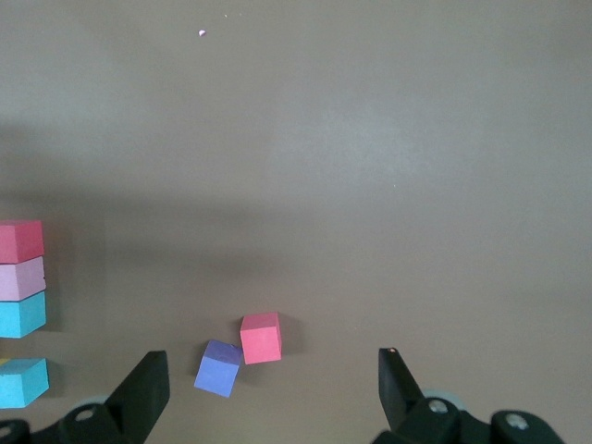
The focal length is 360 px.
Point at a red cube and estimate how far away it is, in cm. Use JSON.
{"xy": [262, 337], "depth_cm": 57.4}
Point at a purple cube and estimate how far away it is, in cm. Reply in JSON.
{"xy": [218, 369], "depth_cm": 58.4}
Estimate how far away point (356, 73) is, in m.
0.571
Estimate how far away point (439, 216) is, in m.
0.604
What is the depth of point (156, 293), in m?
0.627
